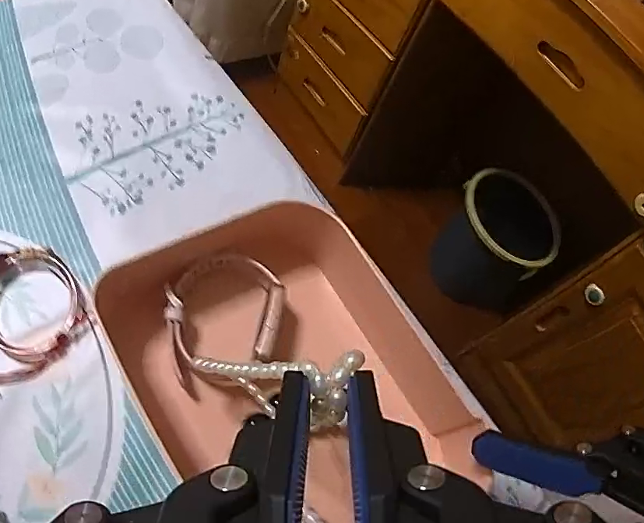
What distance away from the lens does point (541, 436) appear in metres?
0.885

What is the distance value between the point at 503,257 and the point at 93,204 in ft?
2.647

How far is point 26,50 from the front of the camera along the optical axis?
298 mm

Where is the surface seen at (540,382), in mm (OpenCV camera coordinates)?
(423, 237, 843)

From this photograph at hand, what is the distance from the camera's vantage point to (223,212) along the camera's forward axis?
28.0 cm

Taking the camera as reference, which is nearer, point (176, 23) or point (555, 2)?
point (176, 23)

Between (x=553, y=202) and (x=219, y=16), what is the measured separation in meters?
0.921

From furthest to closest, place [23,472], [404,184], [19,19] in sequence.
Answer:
[404,184], [19,19], [23,472]

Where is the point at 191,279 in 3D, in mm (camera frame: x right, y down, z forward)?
(-65, 9, 232)

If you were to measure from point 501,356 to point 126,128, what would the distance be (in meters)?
0.847

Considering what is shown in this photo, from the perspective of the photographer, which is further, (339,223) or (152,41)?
(152,41)

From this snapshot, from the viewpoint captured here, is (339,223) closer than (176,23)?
Yes

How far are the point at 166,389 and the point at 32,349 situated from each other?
0.075 m

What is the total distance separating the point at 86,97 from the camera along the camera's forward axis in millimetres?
292

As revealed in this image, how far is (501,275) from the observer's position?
3.117 feet

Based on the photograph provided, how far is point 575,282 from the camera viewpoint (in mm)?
701

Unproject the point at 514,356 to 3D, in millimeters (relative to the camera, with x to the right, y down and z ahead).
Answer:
(380, 190, 884)

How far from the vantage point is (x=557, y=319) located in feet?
2.493

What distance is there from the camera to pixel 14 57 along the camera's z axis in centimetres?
29.2

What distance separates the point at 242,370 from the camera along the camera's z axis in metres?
0.218

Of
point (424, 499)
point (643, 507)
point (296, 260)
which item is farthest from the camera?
point (296, 260)

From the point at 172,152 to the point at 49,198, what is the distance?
0.084 metres

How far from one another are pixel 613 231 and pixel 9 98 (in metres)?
1.008
